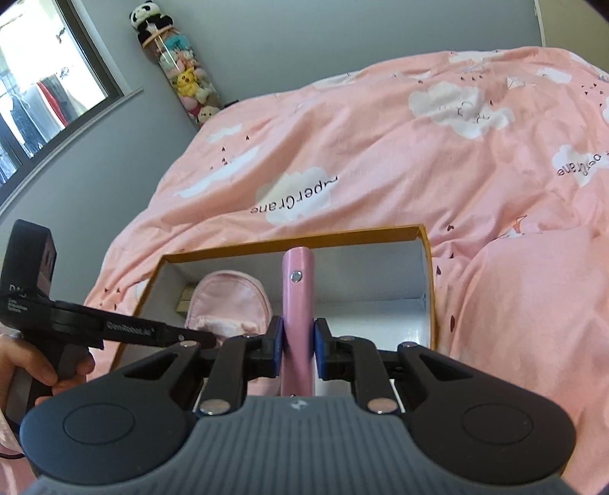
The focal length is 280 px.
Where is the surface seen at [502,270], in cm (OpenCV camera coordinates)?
(17.1, 1.1, 19.4)

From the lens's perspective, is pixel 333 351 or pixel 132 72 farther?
pixel 132 72

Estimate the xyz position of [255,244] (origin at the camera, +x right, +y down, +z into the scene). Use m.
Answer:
(-0.040, -0.012, 0.264)

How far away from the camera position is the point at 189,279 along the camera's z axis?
0.343 meters

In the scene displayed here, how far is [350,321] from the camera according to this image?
0.297 metres

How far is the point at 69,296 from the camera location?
41.18 inches

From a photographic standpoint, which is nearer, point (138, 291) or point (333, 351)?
point (333, 351)

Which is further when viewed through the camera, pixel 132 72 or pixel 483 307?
pixel 132 72

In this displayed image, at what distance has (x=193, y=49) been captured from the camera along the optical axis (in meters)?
1.487

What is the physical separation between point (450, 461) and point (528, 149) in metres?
0.499

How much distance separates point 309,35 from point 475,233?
168.7cm

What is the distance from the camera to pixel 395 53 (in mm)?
1292

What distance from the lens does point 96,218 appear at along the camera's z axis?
1.204 meters

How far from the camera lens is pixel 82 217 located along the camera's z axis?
1124 mm

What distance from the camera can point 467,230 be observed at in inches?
11.63

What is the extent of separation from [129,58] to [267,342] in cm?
208.7

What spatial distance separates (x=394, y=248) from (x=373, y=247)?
0.018 metres
